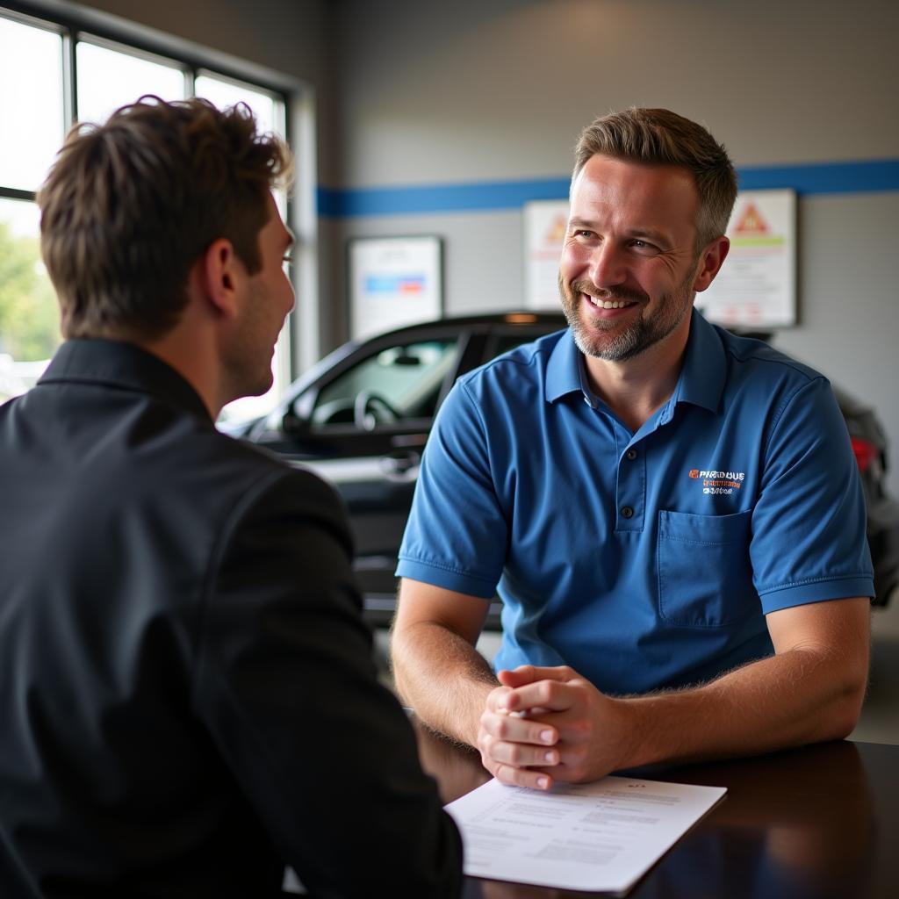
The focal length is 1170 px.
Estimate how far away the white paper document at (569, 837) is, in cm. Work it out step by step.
Edges: (445, 808), (690, 830)
Actual size: about 24.2 cm
Size in the image = sqrt((690 - 445)^2 + (830 - 808)^2) = 246 px
Distance from the camera = focal length * actual size / size in the image = 1170 * 24.2 / 246 = 115.1 cm
